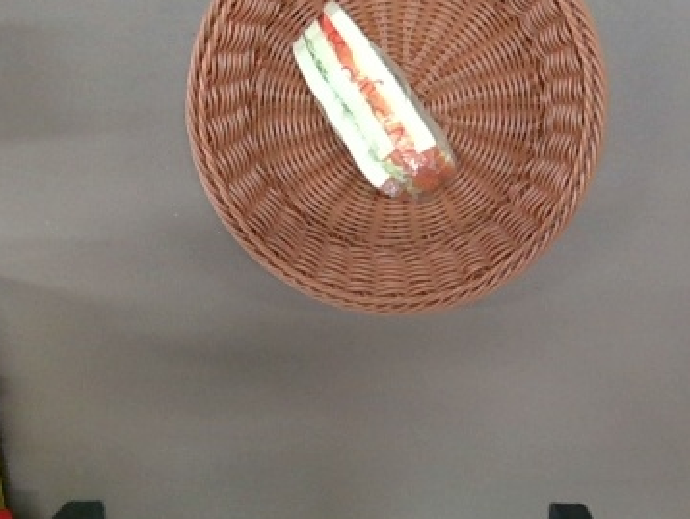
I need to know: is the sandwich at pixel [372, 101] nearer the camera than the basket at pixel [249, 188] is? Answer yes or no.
yes
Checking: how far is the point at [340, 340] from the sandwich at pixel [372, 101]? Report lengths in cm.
22.9
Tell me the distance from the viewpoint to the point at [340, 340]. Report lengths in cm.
63.1
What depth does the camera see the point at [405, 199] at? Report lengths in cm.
58.2
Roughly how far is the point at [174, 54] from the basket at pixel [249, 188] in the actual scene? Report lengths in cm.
11.6
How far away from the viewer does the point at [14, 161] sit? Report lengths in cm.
60.3
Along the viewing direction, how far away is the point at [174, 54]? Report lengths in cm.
57.5
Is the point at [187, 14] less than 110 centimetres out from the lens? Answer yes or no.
yes
